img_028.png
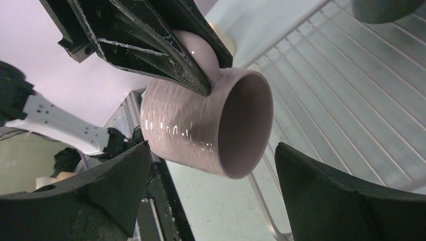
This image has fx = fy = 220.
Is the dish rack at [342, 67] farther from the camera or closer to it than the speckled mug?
farther

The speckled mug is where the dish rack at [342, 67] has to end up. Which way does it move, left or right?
left

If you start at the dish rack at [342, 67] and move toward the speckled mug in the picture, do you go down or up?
down

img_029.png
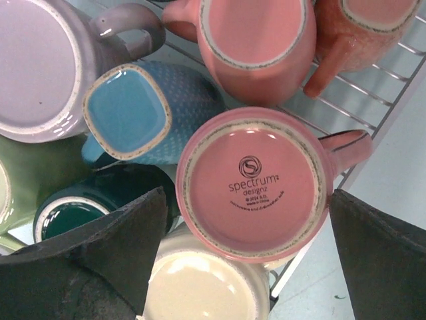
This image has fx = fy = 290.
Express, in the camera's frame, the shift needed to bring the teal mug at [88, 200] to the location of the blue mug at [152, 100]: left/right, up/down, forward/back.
5.6 centimeters to the right, 6.1 centimeters up, 3.3 centimeters back

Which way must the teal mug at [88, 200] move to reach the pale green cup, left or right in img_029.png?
left

